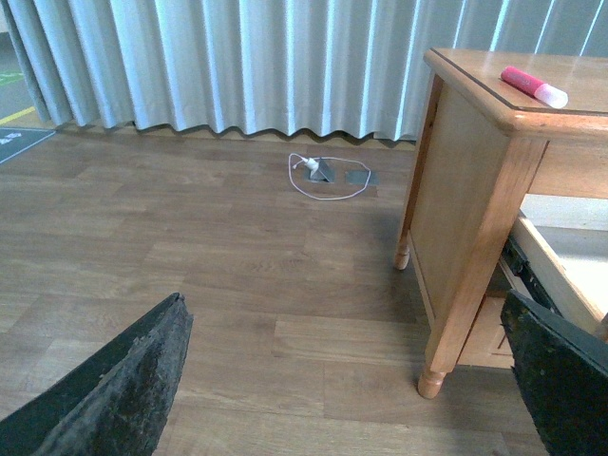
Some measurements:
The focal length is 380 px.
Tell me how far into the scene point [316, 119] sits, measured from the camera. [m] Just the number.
1.66

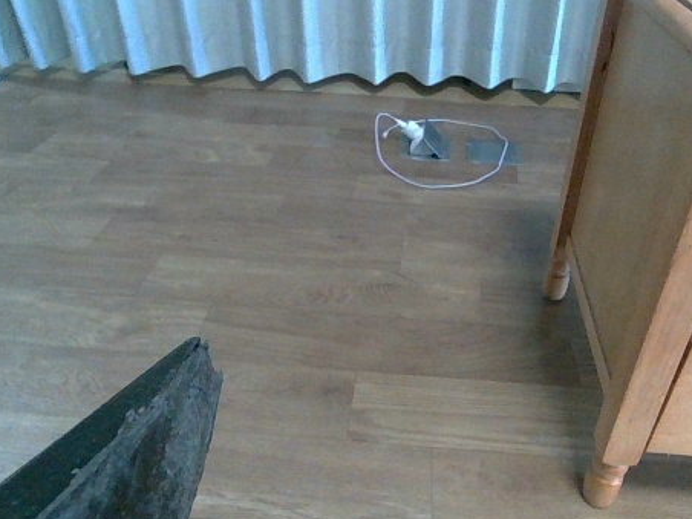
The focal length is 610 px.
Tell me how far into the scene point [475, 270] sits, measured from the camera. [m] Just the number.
1.03

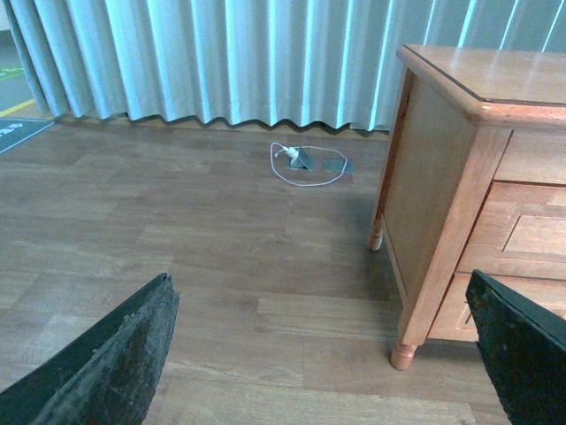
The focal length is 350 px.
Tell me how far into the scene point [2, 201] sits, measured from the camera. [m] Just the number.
1.12

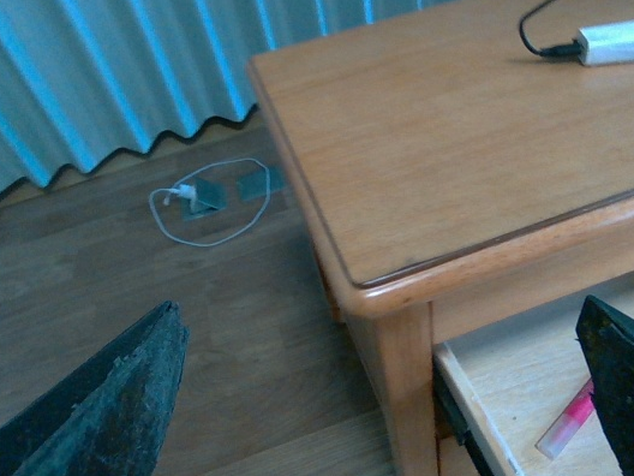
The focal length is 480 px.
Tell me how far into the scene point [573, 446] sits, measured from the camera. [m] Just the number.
0.39

